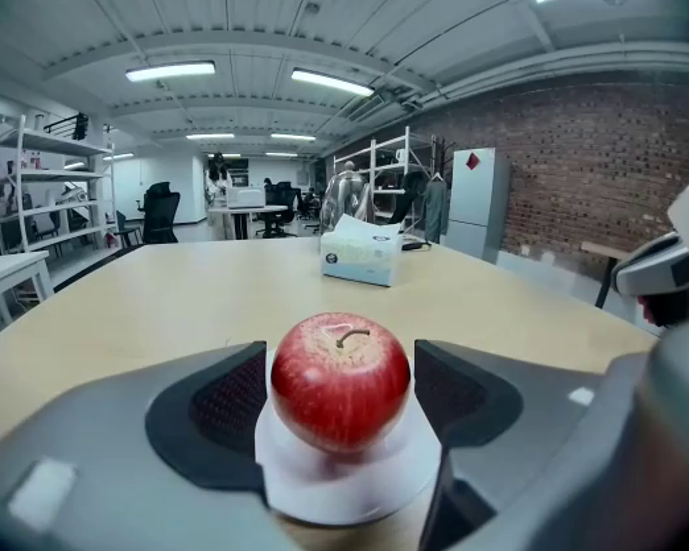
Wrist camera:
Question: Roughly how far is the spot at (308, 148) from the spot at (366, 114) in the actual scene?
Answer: 1.94 metres

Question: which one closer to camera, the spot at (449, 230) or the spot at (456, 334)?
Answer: the spot at (456, 334)

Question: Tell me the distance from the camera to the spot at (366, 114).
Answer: 3.08 metres

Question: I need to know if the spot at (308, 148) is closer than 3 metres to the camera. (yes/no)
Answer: no

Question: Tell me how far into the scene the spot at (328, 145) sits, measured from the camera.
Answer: 4.56 metres

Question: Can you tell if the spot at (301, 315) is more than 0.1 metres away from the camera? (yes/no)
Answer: yes

